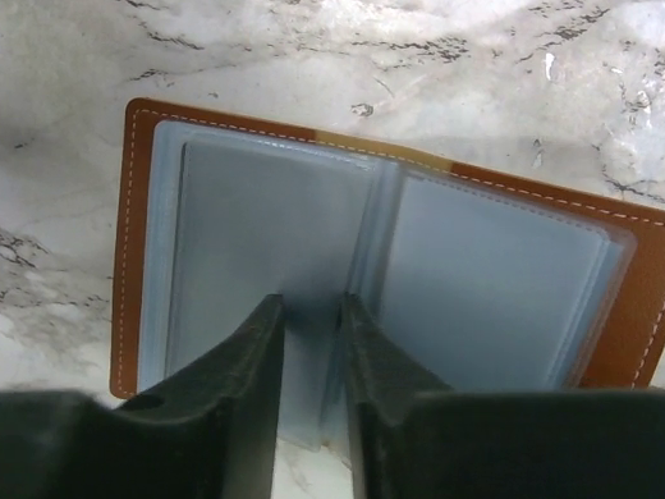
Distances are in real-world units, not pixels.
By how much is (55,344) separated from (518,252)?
6.45 inches

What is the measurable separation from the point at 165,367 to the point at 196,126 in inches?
3.31

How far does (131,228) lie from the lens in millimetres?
165

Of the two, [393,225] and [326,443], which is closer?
[393,225]

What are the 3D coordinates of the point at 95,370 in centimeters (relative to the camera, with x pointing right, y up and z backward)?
(-8.7, -4.4, -18.5)

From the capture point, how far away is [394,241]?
0.143 meters

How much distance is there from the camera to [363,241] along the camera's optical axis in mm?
145

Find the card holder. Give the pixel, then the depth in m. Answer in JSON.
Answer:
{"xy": [137, 239], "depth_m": 0.165}

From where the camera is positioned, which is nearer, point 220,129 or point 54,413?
point 54,413

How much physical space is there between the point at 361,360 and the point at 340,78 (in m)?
0.085

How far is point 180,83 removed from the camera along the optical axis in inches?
5.91

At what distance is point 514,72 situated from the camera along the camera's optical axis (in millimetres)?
134

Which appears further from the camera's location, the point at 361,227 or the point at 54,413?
the point at 361,227

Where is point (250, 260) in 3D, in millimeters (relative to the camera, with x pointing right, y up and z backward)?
(-25, -3, -154)

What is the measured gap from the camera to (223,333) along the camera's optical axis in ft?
0.540

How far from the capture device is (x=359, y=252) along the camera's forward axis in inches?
5.74

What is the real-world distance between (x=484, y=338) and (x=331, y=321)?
0.045 m

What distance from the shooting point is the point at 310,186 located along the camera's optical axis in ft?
0.469
